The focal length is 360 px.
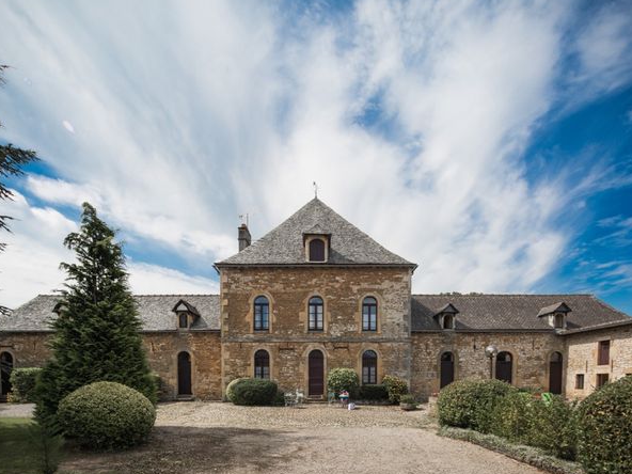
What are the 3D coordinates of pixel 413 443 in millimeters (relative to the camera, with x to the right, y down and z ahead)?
(2905, 6157, 10816)

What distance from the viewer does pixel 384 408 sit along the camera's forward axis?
18.2 meters

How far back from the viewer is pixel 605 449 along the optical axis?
6.62 metres

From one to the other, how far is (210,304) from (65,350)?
11.8 m

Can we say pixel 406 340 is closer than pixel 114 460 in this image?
No

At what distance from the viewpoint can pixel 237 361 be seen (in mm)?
20280

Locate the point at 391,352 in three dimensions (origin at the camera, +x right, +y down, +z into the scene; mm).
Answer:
(4228, 6534, 20339)

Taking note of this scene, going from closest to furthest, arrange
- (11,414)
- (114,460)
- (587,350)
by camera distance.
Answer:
(114,460), (11,414), (587,350)

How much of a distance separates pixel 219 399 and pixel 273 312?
240 inches

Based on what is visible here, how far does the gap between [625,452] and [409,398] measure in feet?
40.5

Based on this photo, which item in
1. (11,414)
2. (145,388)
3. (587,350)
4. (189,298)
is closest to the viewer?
(145,388)

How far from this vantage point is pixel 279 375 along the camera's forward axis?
2023cm

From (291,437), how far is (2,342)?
21329 millimetres

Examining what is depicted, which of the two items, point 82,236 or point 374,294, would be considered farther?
point 374,294

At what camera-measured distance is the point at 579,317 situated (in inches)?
927

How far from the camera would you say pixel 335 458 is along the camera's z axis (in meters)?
9.22

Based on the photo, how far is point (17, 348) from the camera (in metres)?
22.3

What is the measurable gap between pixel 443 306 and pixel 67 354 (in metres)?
19.8

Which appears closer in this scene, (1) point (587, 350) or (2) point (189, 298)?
(1) point (587, 350)

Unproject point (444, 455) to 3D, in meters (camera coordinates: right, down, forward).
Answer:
(3.40, 5.78, 9.62)

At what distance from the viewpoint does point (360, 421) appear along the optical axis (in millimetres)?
14793

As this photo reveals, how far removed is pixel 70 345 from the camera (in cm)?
1213

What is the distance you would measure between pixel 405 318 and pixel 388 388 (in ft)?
12.6
